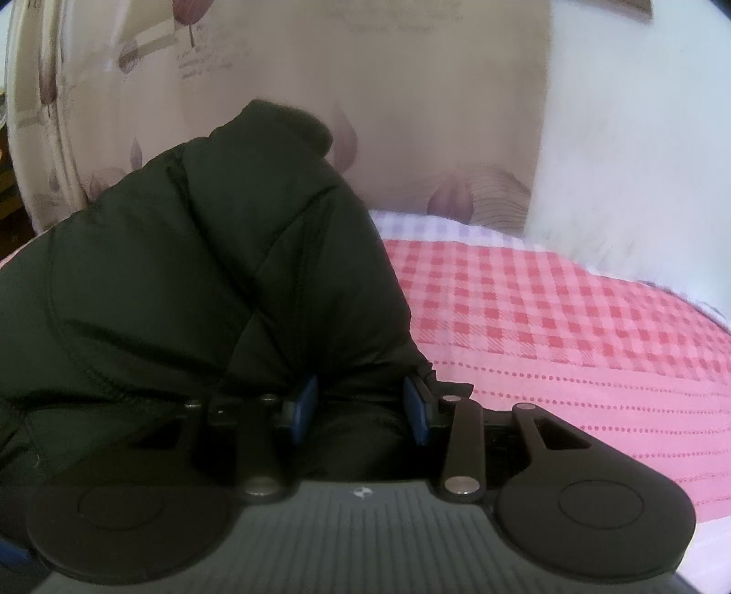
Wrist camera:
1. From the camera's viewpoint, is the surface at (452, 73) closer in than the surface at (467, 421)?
no
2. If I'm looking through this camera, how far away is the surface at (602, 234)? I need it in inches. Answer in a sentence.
Along the camera's viewing axis, the surface at (602, 234) is 14.2 in out.
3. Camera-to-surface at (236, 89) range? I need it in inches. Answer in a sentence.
Relative to the camera, the surface at (236, 89) sits at a depth of 15.4 in.
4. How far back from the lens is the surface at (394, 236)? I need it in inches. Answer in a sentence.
The surface at (394, 236) lies at roughly 14.8 in from the camera.
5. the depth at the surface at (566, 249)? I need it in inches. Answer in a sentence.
The z-distance from the camera to the surface at (566, 249) is 14.2 in.
